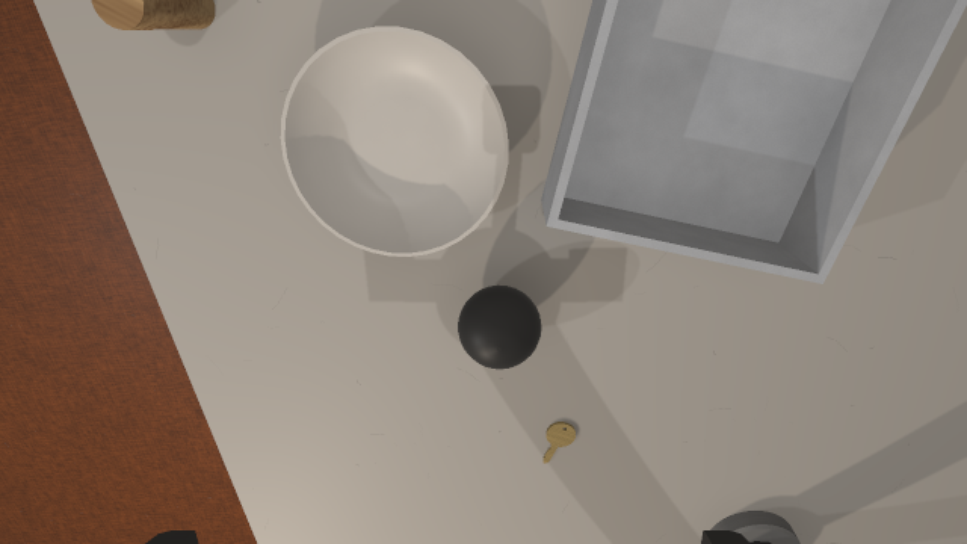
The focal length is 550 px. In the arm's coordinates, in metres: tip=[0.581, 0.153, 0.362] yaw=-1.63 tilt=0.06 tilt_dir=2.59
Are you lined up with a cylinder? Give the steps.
Cylinder: at (156, 14)
Spot straight below the gripper: (490, 169)
Offset right in the image ~ -0.192 m
Offset up in the image ~ 0.105 m
Image right, in the arm's axes = (cos(yaw), sin(yaw)) = (cos(-1.63), sin(-1.63)) = (-0.059, -0.998)
Image up, in the arm's axes = (-sin(yaw), cos(yaw)) = (0.998, -0.059)
Move = offset right * image right + offset up * image up = -0.192 * (-0.059, -0.998) + 0.105 * (0.998, -0.059) = (0.116, 0.185) m
Goal = tip + move = (0.581, 0.153) + (0.116, 0.185) = (0.697, 0.338) m
Distance to move = sqrt(0.116**2 + 0.185**2) = 0.218 m
Lined up (within 0.02 m)? 0.218 >= 0.02, so no
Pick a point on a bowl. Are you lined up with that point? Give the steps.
Bowl: at (395, 141)
Spot straight below the gripper: (490, 169)
Offset right in the image ~ -0.071 m
Offset up in the image ~ 0.018 m
Image right, in the arm's axes = (cos(yaw), sin(yaw)) = (cos(-1.63), sin(-1.63)) = (-0.059, -0.998)
Image up, in the arm's axes = (-sin(yaw), cos(yaw)) = (0.998, -0.059)
Move = offset right * image right + offset up * image up = -0.071 * (-0.059, -0.998) + 0.018 * (0.998, -0.059) = (0.022, 0.070) m
Goal = tip + move = (0.581, 0.153) + (0.022, 0.070) = (0.603, 0.223) m
Distance to move = sqrt(0.022**2 + 0.070**2) = 0.073 m
Lined up (within 0.02 m)? 0.073 >= 0.02, so no
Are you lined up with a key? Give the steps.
Key: at (558, 437)
Spot straight below the gripper: (490, 169)
Offset right in the image ~ 0.060 m
Offset up in the image ~ -0.263 m
Image right, in the arm's axes = (cos(yaw), sin(yaw)) = (cos(-1.63), sin(-1.63)) = (-0.059, -0.998)
Image up, in the arm's axes = (-sin(yaw), cos(yaw)) = (0.998, -0.059)
Move = offset right * image right + offset up * image up = 0.060 * (-0.059, -0.998) + (-0.263) * (0.998, -0.059) = (-0.266, -0.044) m
Goal = tip + move = (0.581, 0.153) + (-0.266, -0.044) = (0.315, 0.109) m
Distance to move = sqrt((-0.266)**2 + (-0.044)**2) = 0.270 m
Lined up (within 0.02 m)? 0.270 >= 0.02, so no
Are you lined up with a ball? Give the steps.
Ball: at (499, 327)
Spot straight below the gripper: (490, 169)
Offset right in the image ~ 0.006 m
Offset up in the image ~ -0.109 m
Image right, in the arm's axes = (cos(yaw), sin(yaw)) = (cos(-1.63), sin(-1.63)) = (-0.059, -0.998)
Image up, in the arm's axes = (-sin(yaw), cos(yaw)) = (0.998, -0.059)
Move = offset right * image right + offset up * image up = 0.006 * (-0.059, -0.998) + (-0.109) * (0.998, -0.059) = (-0.109, 0.000) m
Goal = tip + move = (0.581, 0.153) + (-0.109, 0.000) = (0.472, 0.153) m
Distance to move = sqrt((-0.109)**2 + 0.000**2) = 0.109 m
Lined up (within 0.02 m)? 0.109 >= 0.02, so no
